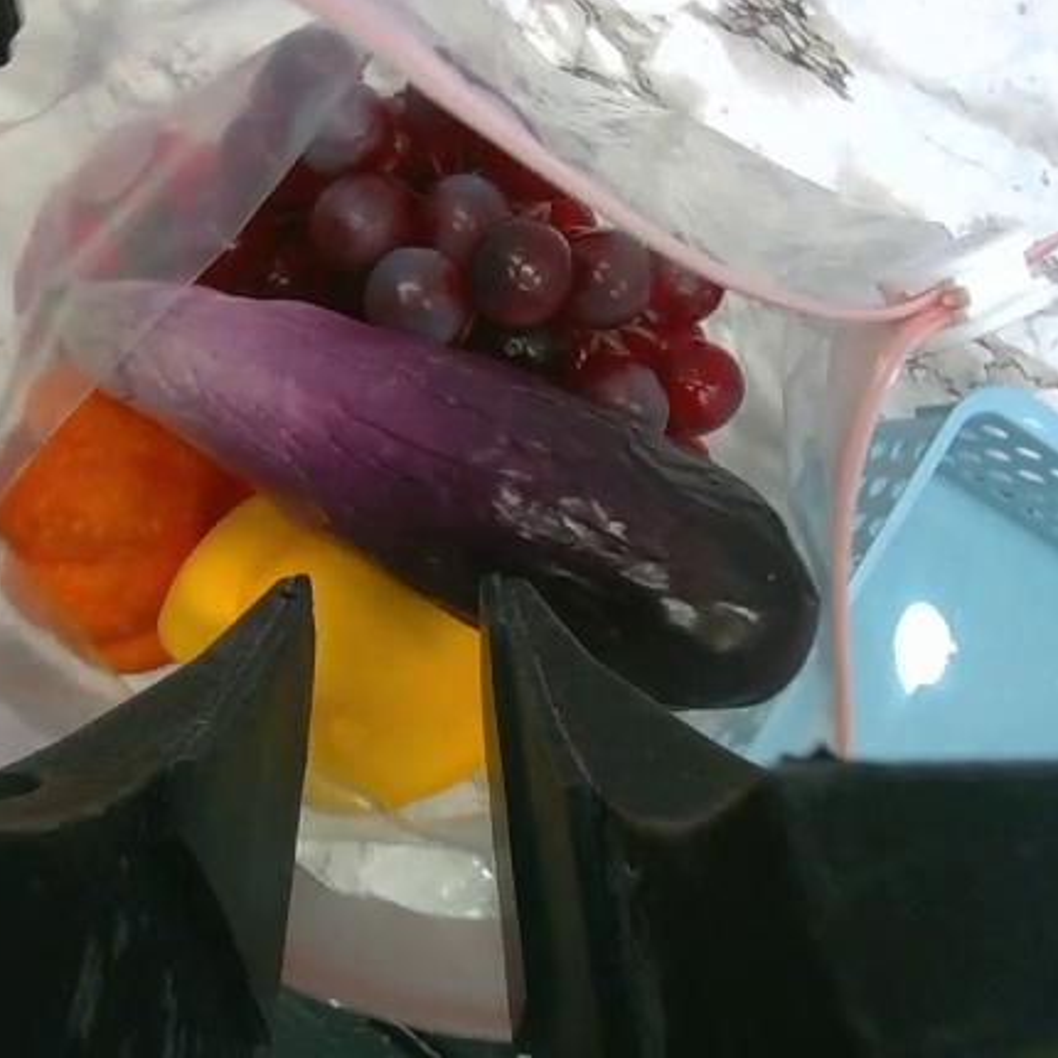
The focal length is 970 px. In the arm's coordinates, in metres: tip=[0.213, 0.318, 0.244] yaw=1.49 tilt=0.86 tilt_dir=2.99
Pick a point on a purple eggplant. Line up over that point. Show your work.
Purple eggplant: at (436, 456)
Where the gripper would land: (399, 587)
Gap right in the picture ≈ 0.005 m
Gap up in the picture ≈ 0.021 m
Picture right, in the arm's axes = (cos(yaw), sin(yaw)) = (cos(1.49), sin(1.49)) = (0.081, 0.997)
Picture up, in the arm's axes = (-sin(yaw), cos(yaw)) = (-0.997, 0.081)
Move = gap right * picture right + gap up * picture up = 0.005 * (0.081, 0.997) + 0.021 * (-0.997, 0.081) = (-0.021, 0.007) m
New position = tip + move = (0.213, 0.318) + (-0.021, 0.007) = (0.192, 0.325) m
Distance to move = sqrt((-0.021)^2 + 0.007^2) = 0.022 m
Already lined up (within 0.02 m)? 0.022 >= 0.02, so no
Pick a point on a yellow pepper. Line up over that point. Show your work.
Yellow pepper: at (397, 665)
Where the gripper would land: (399, 587)
Gap right in the picture ≈ -0.001 m
Gap up in the picture ≈ -0.017 m
Picture right, in the arm's axes = (cos(yaw), sin(yaw)) = (cos(1.49), sin(1.49)) = (0.081, 0.997)
Picture up, in the arm's axes = (-sin(yaw), cos(yaw)) = (-0.997, 0.081)
Move = gap right * picture right + gap up * picture up = -0.001 * (0.081, 0.997) + (-0.017) * (-0.997, 0.081) = (0.017, -0.002) m
New position = tip + move = (0.213, 0.318) + (0.017, -0.002) = (0.230, 0.316) m
Distance to move = sqrt(0.017^2 + (-0.002)^2) = 0.017 m
Already lined up (within 0.02 m)? 0.017 < 0.02, so yes
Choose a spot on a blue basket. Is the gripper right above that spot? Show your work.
Blue basket: at (1032, 616)
Where the gripper would land: (399, 587)
Gap right in the picture ≈ 0.271 m
Gap up in the picture ≈ -0.047 m
Picture right, in the arm's axes = (cos(yaw), sin(yaw)) = (cos(1.49), sin(1.49)) = (0.081, 0.997)
Picture up, in the arm's axes = (-sin(yaw), cos(yaw)) = (-0.997, 0.081)
Move = gap right * picture right + gap up * picture up = 0.271 * (0.081, 0.997) + (-0.047) * (-0.997, 0.081) = (0.069, 0.266) m
New position = tip + move = (0.213, 0.318) + (0.069, 0.266) = (0.282, 0.584) m
Distance to move = sqrt(0.069^2 + 0.266^2) = 0.275 m
Lined up (within 0.02 m)? 0.275 >= 0.02, so no
